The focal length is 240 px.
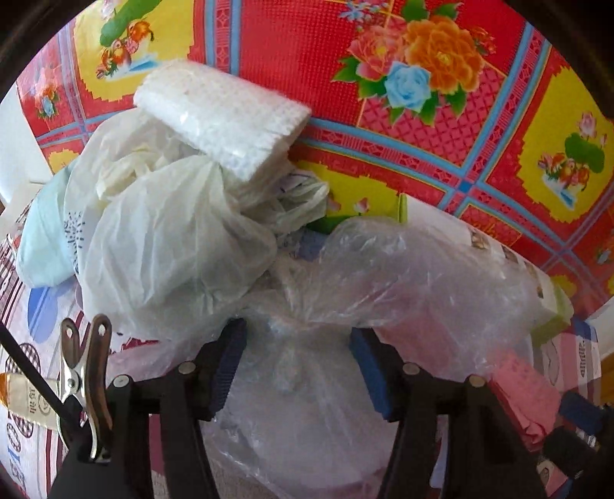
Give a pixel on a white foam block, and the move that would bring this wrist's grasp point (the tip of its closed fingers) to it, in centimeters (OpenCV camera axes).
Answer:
(226,123), offset (-2.6, -8.8, -5.5)

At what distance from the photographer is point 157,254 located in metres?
0.073

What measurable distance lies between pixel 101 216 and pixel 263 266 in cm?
7.7

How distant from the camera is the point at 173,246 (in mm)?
75

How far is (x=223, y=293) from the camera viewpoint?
0.097 m

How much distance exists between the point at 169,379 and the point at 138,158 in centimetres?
9.2

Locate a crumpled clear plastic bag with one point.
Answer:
[383, 276]

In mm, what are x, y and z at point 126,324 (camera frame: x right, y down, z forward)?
(-69, 25, 74)

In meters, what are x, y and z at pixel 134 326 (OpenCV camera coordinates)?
(-0.065, 0.025, 0.075)

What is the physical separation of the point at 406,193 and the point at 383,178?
0.059ft

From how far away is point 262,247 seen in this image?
9.8cm

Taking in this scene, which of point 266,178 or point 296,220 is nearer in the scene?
point 266,178

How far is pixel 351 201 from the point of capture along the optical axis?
0.142 m

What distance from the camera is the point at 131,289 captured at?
0.071m

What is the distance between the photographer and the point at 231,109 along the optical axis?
7.6 centimetres

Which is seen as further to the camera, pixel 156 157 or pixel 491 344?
pixel 491 344

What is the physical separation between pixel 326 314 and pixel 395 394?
0.178ft

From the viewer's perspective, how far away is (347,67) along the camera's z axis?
0.077m

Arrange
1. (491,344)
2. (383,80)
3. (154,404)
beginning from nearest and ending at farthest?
(154,404) < (383,80) < (491,344)
